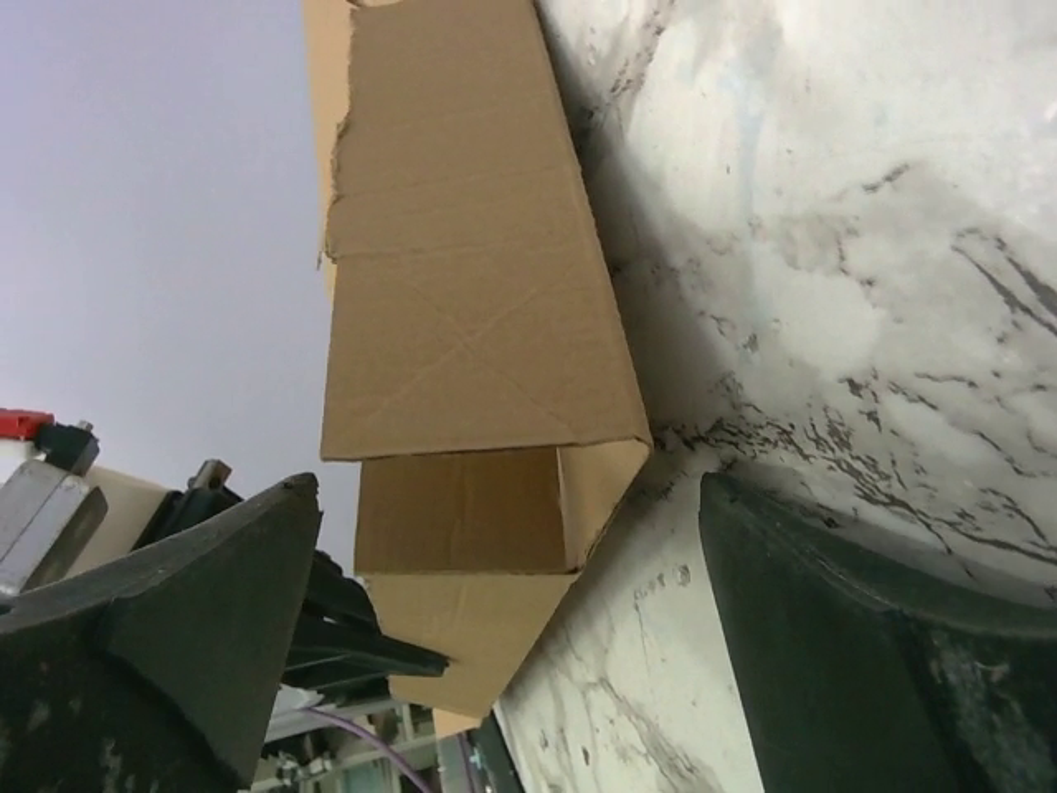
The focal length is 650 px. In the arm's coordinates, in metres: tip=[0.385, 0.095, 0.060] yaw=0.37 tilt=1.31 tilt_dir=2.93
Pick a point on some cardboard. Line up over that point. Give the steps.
Cardboard: at (486, 403)
Where the gripper would land: (591, 473)
Offset right in the picture ≈ 0.015 m, after correcting for the viewing angle (in raw pixels, the point is left of the landing spot)
Offset up in the picture ≈ 0.025 m
Picture right, in the arm's axes = (cos(yaw), sin(yaw)) = (cos(0.37), sin(0.37)) = (0.932, 0.362)
Picture up, in the arm's axes = (-sin(yaw), cos(yaw)) = (-0.362, 0.932)
Move = offset right × picture right + offset up × picture up = 0.015 × (0.932, 0.362) + 0.025 × (-0.362, 0.932) = (0.005, 0.029) m
New position = tip + move = (0.385, 0.095) + (0.005, 0.029) = (0.390, 0.124) m
Distance to move = √(0.005² + 0.029²) = 0.029 m
Lined up before the move (within 0.02 m)? 0.029 ≥ 0.02, so no
